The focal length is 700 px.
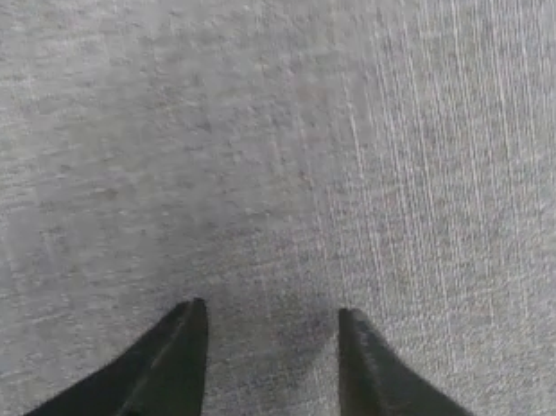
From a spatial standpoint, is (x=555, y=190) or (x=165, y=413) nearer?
(x=165, y=413)

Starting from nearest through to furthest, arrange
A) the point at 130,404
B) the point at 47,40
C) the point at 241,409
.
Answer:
the point at 130,404 → the point at 47,40 → the point at 241,409

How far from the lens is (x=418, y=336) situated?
0.538ft

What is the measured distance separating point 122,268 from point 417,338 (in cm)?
7.0

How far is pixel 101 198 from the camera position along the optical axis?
0.15m

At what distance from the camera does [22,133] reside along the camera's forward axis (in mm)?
148

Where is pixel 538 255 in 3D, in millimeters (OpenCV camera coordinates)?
(61, 11, 161)

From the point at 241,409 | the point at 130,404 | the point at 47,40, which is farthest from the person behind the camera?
the point at 241,409

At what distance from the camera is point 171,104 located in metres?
0.15

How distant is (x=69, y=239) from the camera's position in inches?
6.04

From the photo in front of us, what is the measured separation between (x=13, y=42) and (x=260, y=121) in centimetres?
5.3

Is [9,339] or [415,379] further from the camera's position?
[9,339]

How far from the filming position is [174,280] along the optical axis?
15.7 cm

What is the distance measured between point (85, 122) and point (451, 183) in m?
0.08

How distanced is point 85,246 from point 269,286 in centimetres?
4.1

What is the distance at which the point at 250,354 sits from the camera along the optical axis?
0.16 m

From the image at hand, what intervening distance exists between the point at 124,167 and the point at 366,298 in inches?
2.43

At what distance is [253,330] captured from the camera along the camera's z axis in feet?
0.53

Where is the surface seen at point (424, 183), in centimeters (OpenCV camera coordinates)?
(3.3, -0.5, 15.6)

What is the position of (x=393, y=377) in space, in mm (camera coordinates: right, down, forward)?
(17, 25, 102)

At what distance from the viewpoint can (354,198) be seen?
6.11 inches

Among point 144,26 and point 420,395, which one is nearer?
point 420,395

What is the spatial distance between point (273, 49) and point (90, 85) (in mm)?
39
